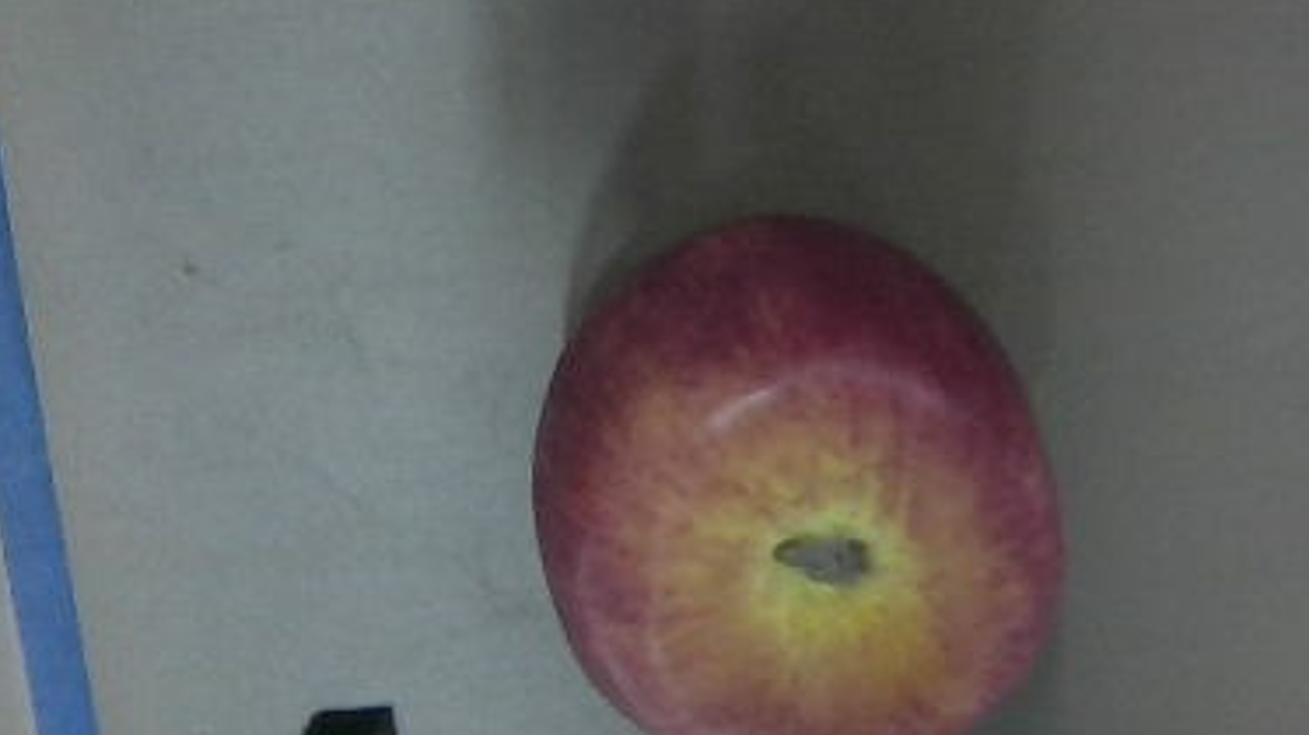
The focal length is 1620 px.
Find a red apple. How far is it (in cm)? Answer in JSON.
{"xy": [799, 495], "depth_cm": 21.1}
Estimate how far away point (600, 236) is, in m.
0.258
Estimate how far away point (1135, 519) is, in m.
0.281
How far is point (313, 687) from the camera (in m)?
0.277
